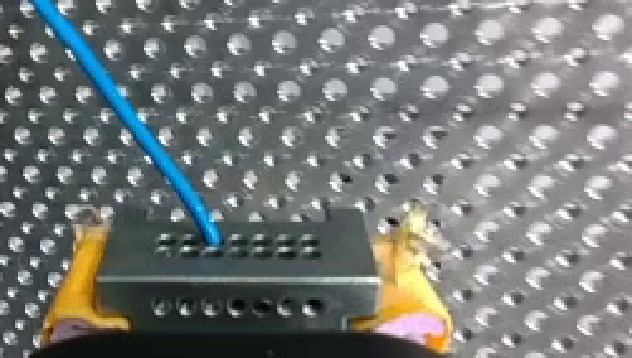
**Question:** How far does pixel (167, 207) lie from the point of view of this shot? Answer in cm. A rough figure will do.
**Answer:** It's 35cm away.

**Question:** Kindly provide the distance between the grey connector located at (232, 260) and pixel (167, 192). Answer in cm. A rough figure will do.
**Answer:** Best guess: 24cm.

**Question:** How far does pixel (207, 200) lie from the point of view of this shot? Answer in cm. A rough figure will do.
**Answer:** It's 35cm away.

**Question:** How far away from the viewer does pixel (507, 313) sit? Answer in cm. A rough figure will do.
**Answer:** I'd say 33cm.

**Question:** Estimate how far from the lens the grey connector located at (232, 260) is. Answer in cm. A rough figure will do.
**Answer:** I'd estimate 12cm.

